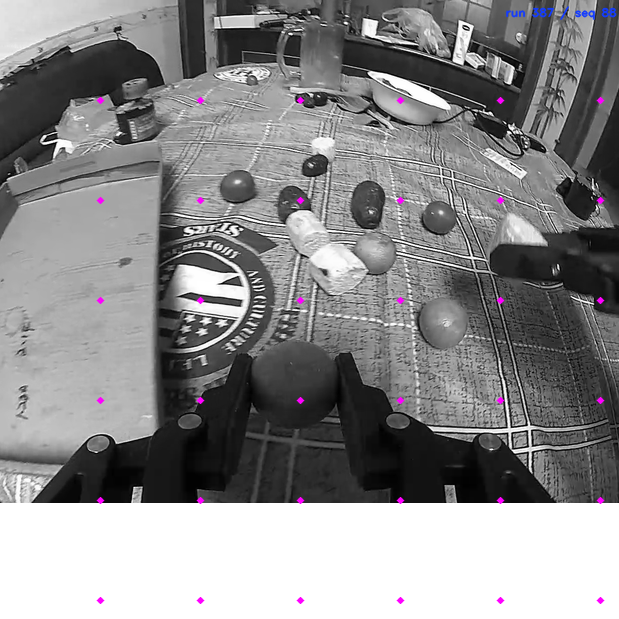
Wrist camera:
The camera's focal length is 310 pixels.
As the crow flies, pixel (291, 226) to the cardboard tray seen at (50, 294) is 7.7 inches.
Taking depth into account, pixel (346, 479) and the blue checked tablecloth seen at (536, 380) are 6.3 inches apart.
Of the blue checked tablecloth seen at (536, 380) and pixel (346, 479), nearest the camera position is pixel (346, 479).
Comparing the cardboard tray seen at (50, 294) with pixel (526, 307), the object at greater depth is pixel (526, 307).
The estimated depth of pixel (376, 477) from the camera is 2.4 inches.
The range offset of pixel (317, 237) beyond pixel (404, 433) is 6.2 inches.
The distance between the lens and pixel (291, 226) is 9.2 inches.
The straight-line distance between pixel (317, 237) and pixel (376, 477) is 7.0 inches.
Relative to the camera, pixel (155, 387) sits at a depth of 4.6 inches.
